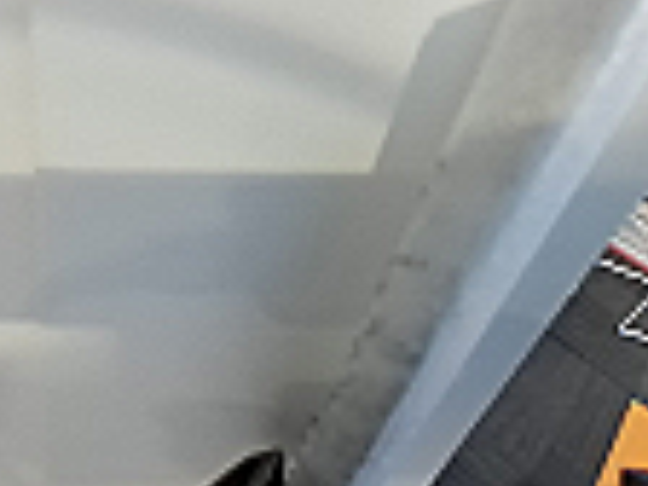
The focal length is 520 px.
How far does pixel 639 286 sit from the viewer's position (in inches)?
91.99

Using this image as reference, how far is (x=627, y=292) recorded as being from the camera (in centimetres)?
226.2

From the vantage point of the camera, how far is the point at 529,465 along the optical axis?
1.357 m

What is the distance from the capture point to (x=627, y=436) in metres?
1.541

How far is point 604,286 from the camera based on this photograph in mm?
2243

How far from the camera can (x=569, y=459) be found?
140.7 cm
